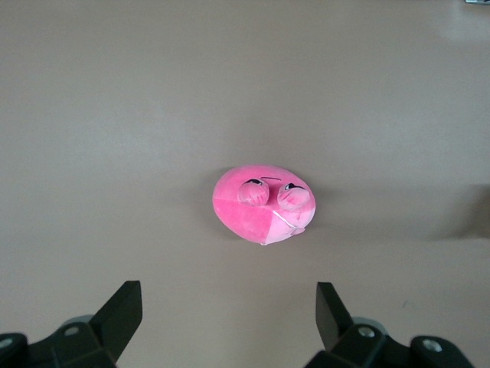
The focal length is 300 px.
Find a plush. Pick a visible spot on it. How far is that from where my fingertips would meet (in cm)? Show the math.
Where the fingertips would meet: at (228, 299), depth ≈ 16.4 cm
Plush: at (262, 202), depth ≈ 44.5 cm
Ahead = object depth - fingertip depth = 44.5 - 16.4 = 28.1 cm
Right of the fingertips ≈ 3.4 cm
Down from the fingertips ≈ -3.9 cm
Distance = √(ahead² + right² + down²) = √(28.1² + 3.4² + (-3.9)²) = 28.6 cm
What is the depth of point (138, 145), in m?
0.61
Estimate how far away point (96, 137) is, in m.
0.61
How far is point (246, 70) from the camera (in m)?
0.61
